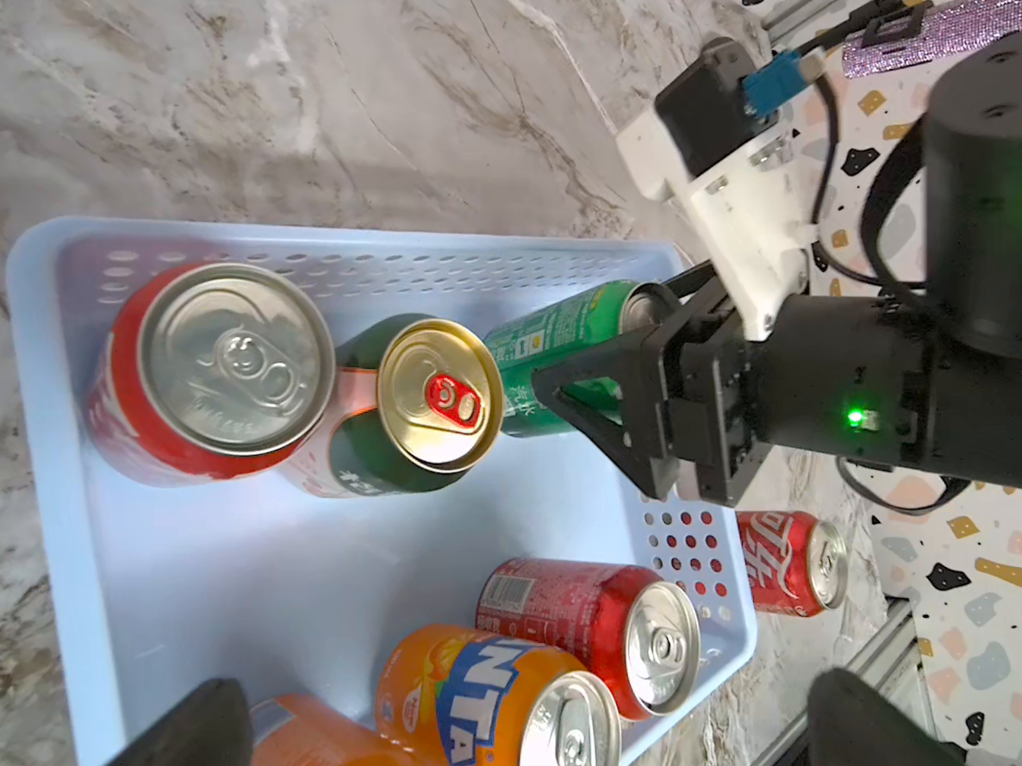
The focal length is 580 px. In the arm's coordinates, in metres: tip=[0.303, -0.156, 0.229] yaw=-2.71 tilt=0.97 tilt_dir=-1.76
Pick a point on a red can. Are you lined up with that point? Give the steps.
Red can: at (608, 613)
Where the gripper would land, going straight down: (212, 608)
Gap right in the image ≈ 0.141 m
Gap up in the image ≈ -0.004 m
Image right, in the arm's axes = (cos(yaw), sin(yaw)) = (cos(-2.71), sin(-2.71)) = (-0.908, -0.418)
Image up, in the arm's axes = (-sin(yaw), cos(yaw)) = (0.418, -0.908)
Move = gap right × image right + gap up × image up = 0.141 × (-0.908, -0.418) + (-0.004) × (0.418, -0.908) = (-0.130, -0.055) m
Goal = tip + move = (0.303, -0.156) + (-0.130, -0.055) = (0.173, -0.211) m
Distance to move = √((-0.130)² + (-0.055)²) = 0.141 m
Lined up (within 0.02 m)? 0.141 ≥ 0.02, so no
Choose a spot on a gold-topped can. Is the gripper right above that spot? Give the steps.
Gold-topped can: at (413, 420)
Where the gripper would land, going straight down: (212, 608)
Gap right in the image ≈ 0.032 m
Gap up in the image ≈ 0.064 m
Image right, in the arm's axes = (cos(yaw), sin(yaw)) = (cos(-2.71), sin(-2.71)) = (-0.908, -0.418)
Image up, in the arm's axes = (-sin(yaw), cos(yaw)) = (0.418, -0.908)
Move = gap right × image right + gap up × image up = 0.032 × (-0.908, -0.418) + 0.064 × (0.418, -0.908) = (-0.002, -0.071) m
Goal = tip + move = (0.303, -0.156) + (-0.002, -0.071) = (0.301, -0.227) m
Distance to move = √((-0.002)² + (-0.071)²) = 0.071 m
Lined up (within 0.02 m)? 0.071 ≥ 0.02, so no
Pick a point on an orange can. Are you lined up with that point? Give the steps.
Orange can: at (499, 710)
Where the gripper would land, going straight down: (212, 608)
Gap right in the image ≈ 0.081 m
Gap up in the image ≈ -0.033 m
Image right, in the arm's axes = (cos(yaw), sin(yaw)) = (cos(-2.71), sin(-2.71)) = (-0.908, -0.418)
Image up, in the arm's axes = (-sin(yaw), cos(yaw)) = (0.418, -0.908)
Move = gap right × image right + gap up × image up = 0.081 × (-0.908, -0.418) + (-0.033) × (0.418, -0.908) = (-0.087, -0.004) m
Goal = tip + move = (0.303, -0.156) + (-0.087, -0.004) = (0.216, -0.160) m
Distance to move = √((-0.087)² + (-0.004)²) = 0.087 m
Lined up (within 0.02 m)? 0.087 ≥ 0.02, so no
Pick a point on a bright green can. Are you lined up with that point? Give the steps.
Bright green can: at (528, 344)
Where the gripper would land, going straight down: (212, 608)
Gap right in the image ≈ 0.110 m
Gap up in the image ≈ 0.114 m
Image right, in the arm's axes = (cos(yaw), sin(yaw)) = (cos(-2.71), sin(-2.71)) = (-0.908, -0.418)
Image up, in the arm's axes = (-sin(yaw), cos(yaw)) = (0.418, -0.908)
Move = gap right × image right + gap up × image up = 0.110 × (-0.908, -0.418) + 0.114 × (0.418, -0.908) = (-0.052, -0.149) m
Goal = tip + move = (0.303, -0.156) + (-0.052, -0.149) = (0.251, -0.305) m
Distance to move = √((-0.052)² + (-0.149)²) = 0.158 m
Lined up (within 0.02 m)? 0.158 ≥ 0.02, so no
